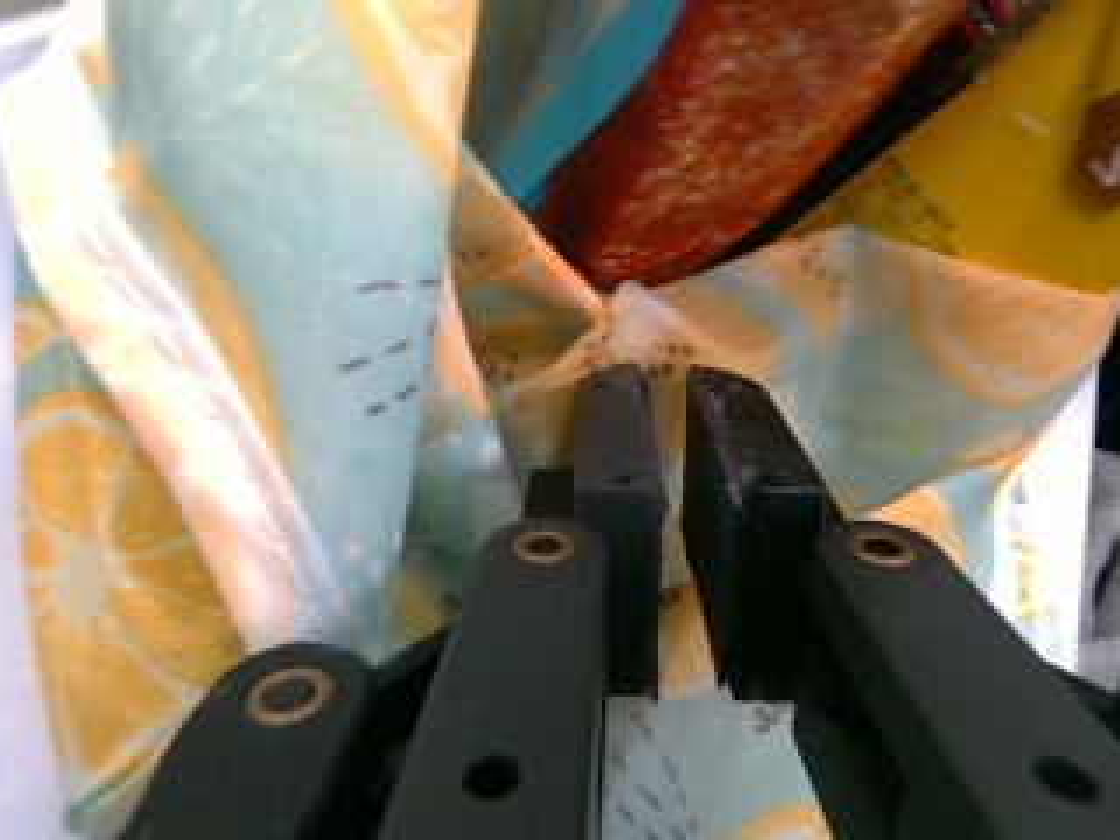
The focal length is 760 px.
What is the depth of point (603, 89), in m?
0.084
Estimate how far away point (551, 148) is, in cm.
9.1
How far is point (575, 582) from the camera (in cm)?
6.5
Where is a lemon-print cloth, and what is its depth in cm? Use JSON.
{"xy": [204, 488], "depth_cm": 6.9}
